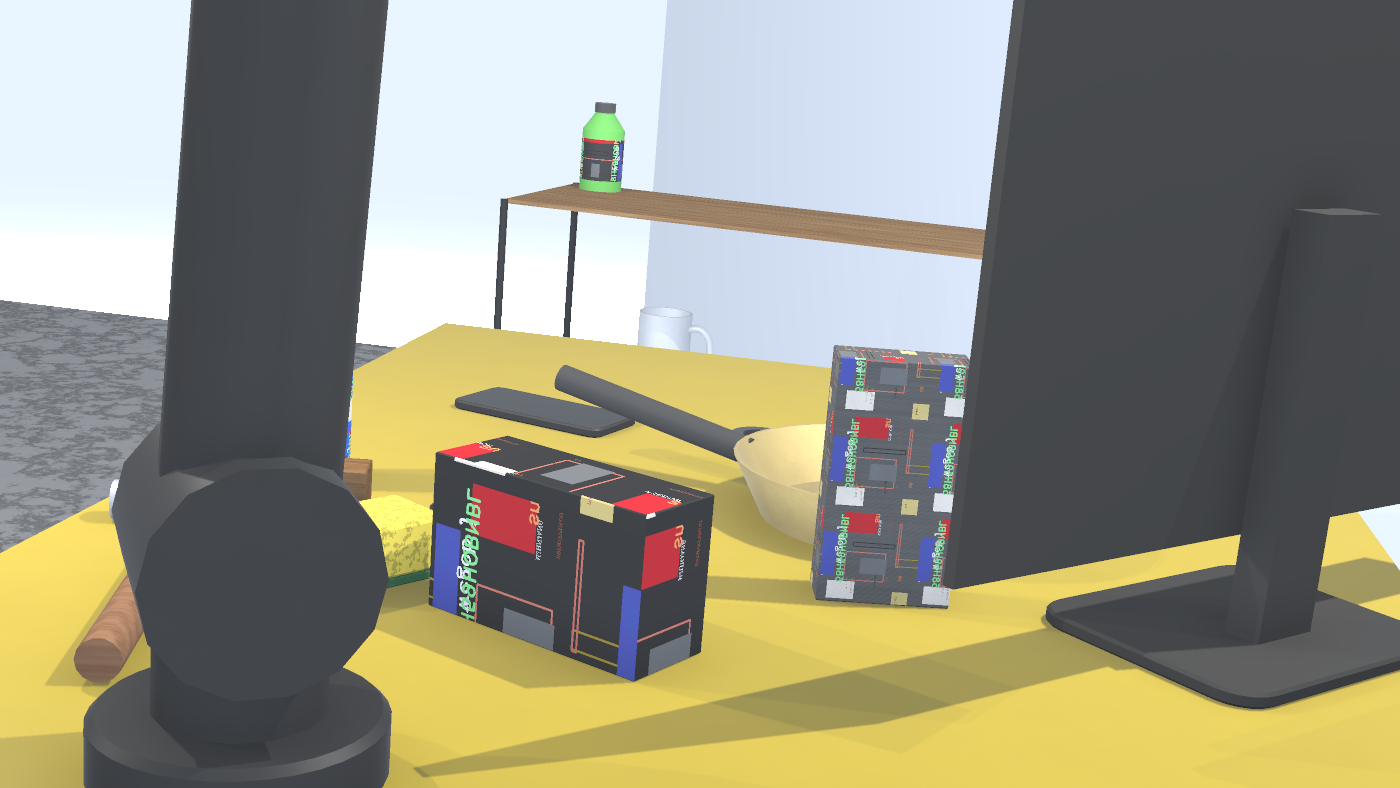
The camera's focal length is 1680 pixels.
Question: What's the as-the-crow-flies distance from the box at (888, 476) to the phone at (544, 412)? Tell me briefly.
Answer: Close to 48.8 cm.

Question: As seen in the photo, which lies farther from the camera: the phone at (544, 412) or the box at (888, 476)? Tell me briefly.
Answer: Probably the phone.

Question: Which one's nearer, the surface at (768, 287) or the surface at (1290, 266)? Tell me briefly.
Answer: Closer: the surface at (1290, 266)

